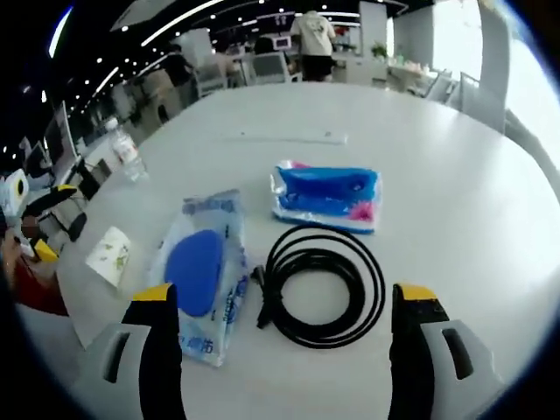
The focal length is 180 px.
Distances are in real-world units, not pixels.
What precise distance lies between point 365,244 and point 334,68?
3027 mm

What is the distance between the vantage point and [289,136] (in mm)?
371

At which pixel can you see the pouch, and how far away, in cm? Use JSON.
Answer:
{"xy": [200, 271], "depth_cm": 18.4}

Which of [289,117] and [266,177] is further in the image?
[289,117]

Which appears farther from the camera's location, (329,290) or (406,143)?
(406,143)

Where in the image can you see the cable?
(321, 284)

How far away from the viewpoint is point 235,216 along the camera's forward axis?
0.230 metres

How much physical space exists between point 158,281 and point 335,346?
0.674ft

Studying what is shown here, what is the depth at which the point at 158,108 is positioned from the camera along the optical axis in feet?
10.475

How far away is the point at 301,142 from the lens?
0.351m

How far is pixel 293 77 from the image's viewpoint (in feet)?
5.946

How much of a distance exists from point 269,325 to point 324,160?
0.257 meters

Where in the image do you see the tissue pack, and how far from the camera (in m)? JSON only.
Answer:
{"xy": [327, 194], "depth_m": 0.231}

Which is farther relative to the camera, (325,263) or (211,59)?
(211,59)

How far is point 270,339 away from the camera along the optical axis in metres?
0.141

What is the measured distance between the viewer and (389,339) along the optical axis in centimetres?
12.0

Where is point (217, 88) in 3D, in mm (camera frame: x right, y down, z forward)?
(-1032, -1845, 2344)

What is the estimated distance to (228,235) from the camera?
214 millimetres

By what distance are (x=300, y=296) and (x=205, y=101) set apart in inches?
36.64

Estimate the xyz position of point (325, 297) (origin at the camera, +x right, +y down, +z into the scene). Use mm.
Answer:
(41, 88, 163)
